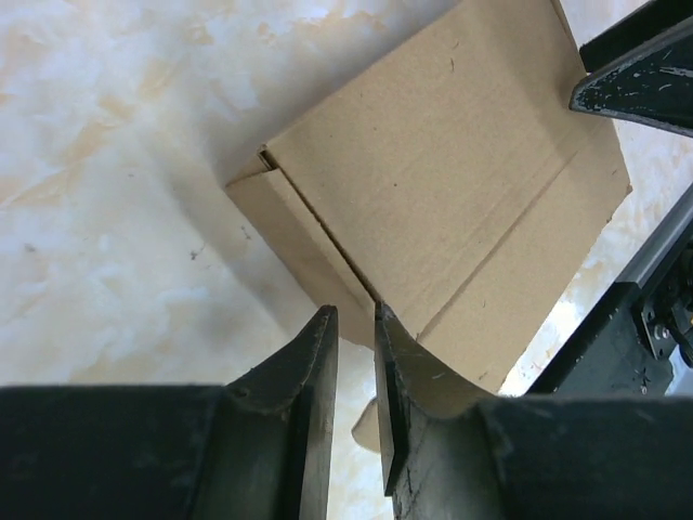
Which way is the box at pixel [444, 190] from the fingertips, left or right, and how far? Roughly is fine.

4 centimetres right

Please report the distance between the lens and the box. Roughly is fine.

Approximately 17 centimetres

